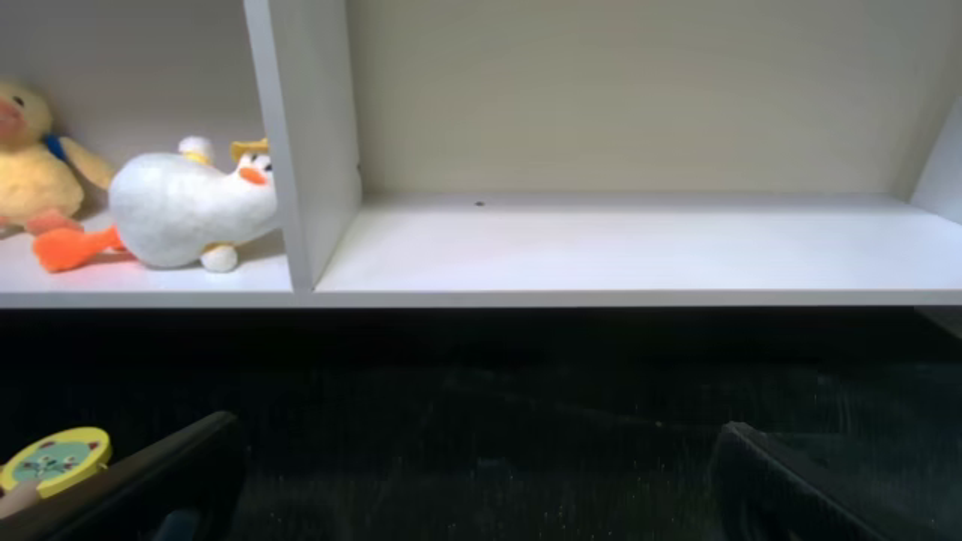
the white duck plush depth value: 0.314 metres
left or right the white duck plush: Left
